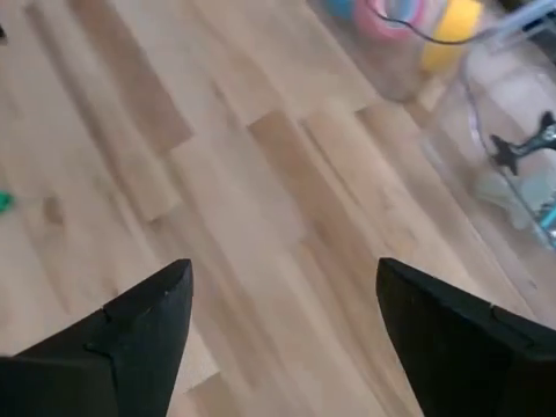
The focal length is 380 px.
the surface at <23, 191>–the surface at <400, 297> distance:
0.375 metres
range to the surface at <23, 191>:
0.346 metres
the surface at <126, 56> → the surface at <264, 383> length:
0.339 metres
